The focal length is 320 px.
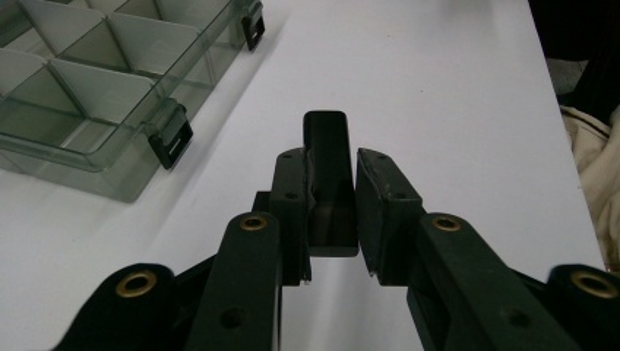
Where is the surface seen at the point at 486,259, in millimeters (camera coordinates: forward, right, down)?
(62, 34, 16)

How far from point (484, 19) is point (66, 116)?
330 millimetres

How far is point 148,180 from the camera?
169 millimetres

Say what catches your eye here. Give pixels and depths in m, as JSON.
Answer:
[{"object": "small black block", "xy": [326, 138], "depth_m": 0.110}]

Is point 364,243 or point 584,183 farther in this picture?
point 584,183

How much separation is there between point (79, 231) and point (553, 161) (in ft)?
0.852

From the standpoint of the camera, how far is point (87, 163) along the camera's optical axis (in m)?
0.130

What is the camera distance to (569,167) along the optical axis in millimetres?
184

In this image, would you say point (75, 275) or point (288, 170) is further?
point (75, 275)

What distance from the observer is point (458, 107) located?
212mm

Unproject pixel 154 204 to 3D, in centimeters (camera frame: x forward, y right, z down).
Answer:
(16.2, -8.0, 1.4)

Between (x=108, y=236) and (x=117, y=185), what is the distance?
1.01 inches

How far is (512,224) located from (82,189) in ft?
0.726

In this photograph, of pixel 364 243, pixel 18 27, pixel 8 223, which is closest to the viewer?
pixel 364 243

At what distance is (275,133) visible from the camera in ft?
0.634

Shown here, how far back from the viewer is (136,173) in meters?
0.157

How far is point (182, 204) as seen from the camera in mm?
163

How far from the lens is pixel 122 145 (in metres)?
0.140
